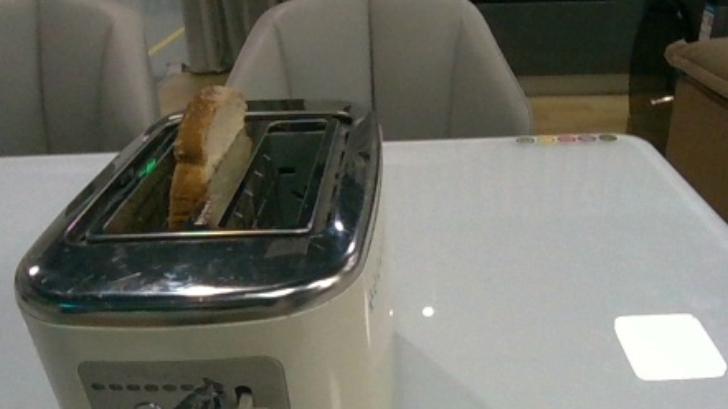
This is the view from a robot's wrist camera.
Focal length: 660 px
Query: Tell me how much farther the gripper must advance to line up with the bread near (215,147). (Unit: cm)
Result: Looking down the gripper's axis, the fingertips are behind the bread near (215,147) by 25.3cm.
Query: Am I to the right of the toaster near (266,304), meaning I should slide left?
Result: yes
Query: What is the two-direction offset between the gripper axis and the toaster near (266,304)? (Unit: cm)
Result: In the gripper frame, pointing the fingers straight at the toaster near (266,304) calls for a shift of 6.5cm left and 7.8cm down.
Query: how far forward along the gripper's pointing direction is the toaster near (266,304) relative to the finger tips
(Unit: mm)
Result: Only counting the approach direction, the toaster near (266,304) is forward of the fingertip plane by 132mm.
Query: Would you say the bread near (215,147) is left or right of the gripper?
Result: In this image, the bread near (215,147) sits on the gripper's left.
